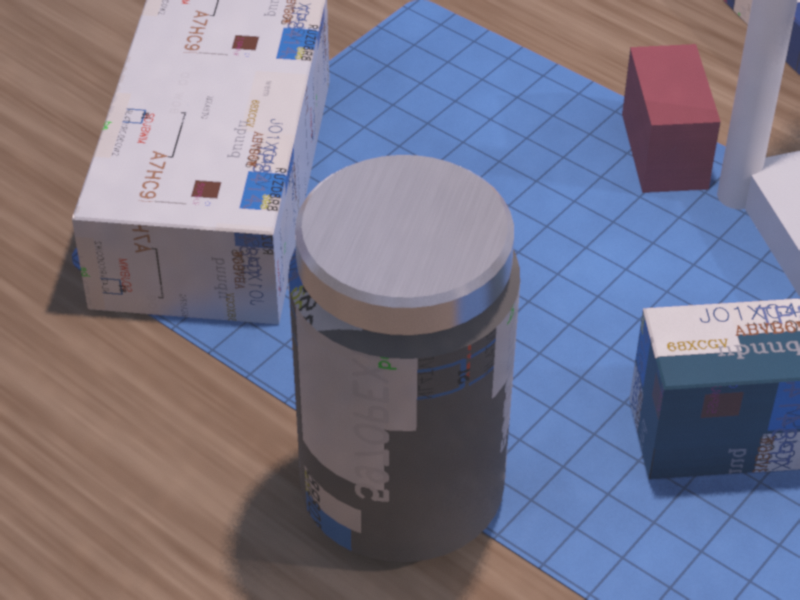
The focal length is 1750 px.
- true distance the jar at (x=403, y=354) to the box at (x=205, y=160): 0.172 m.
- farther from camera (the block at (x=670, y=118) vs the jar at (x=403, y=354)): The block.
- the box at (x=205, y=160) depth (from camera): 0.633 m.
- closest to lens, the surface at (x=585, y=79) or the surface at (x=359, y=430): The surface at (x=359, y=430).
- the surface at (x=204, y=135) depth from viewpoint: 0.643 m.
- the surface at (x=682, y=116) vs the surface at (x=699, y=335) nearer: The surface at (x=699, y=335).
